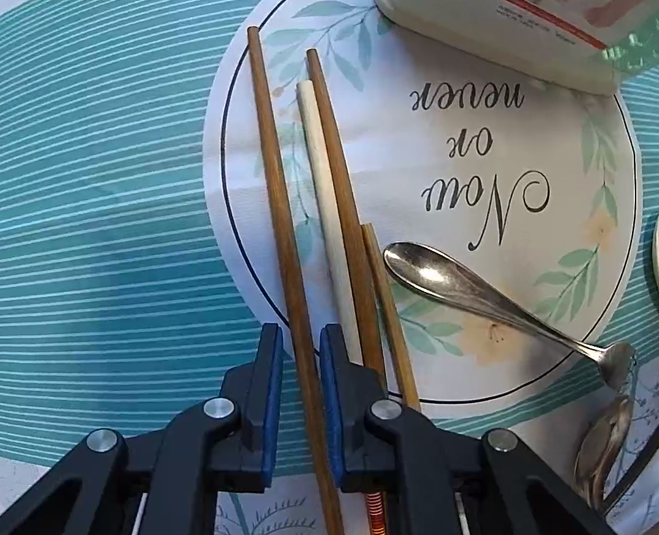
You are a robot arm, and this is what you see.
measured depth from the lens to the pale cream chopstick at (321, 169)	13 centimeters
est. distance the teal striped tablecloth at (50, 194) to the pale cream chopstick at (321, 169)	11 centimeters
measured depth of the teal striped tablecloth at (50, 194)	12 centimeters
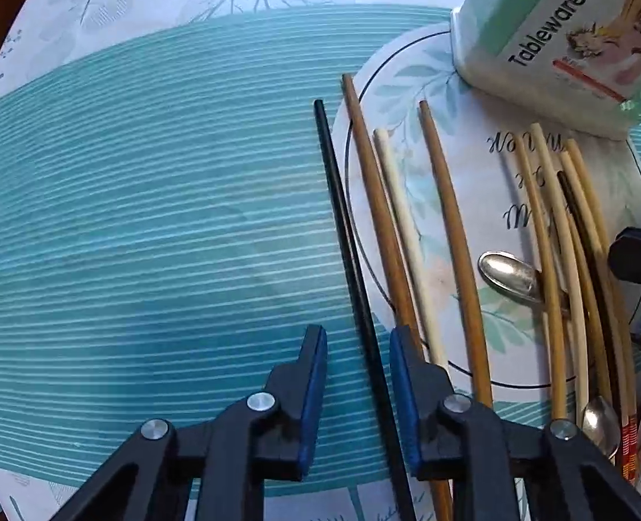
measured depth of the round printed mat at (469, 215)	16 centimeters
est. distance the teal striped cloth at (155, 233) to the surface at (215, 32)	12 centimeters
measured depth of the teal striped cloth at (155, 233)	15 centimeters
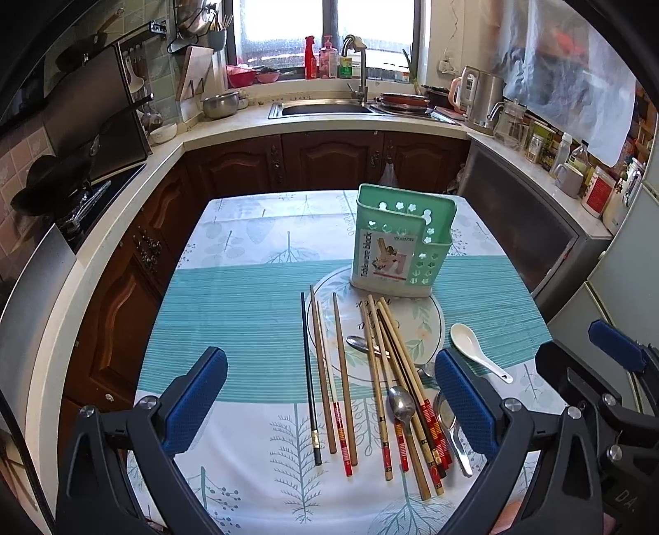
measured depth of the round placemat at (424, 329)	35 centimeters
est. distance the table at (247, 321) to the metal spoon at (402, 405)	24 centimeters
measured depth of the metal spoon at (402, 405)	26 centimeters
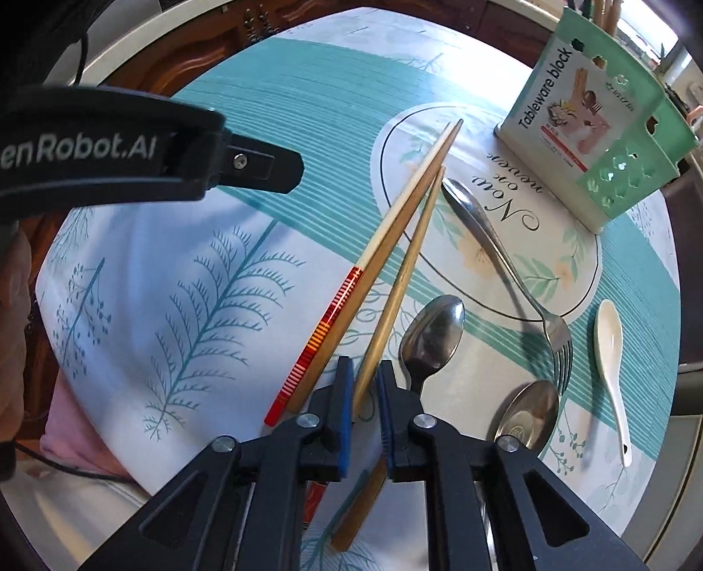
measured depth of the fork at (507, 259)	15 centimeters
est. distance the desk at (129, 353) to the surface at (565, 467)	32 centimeters
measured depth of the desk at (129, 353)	13 centimeters
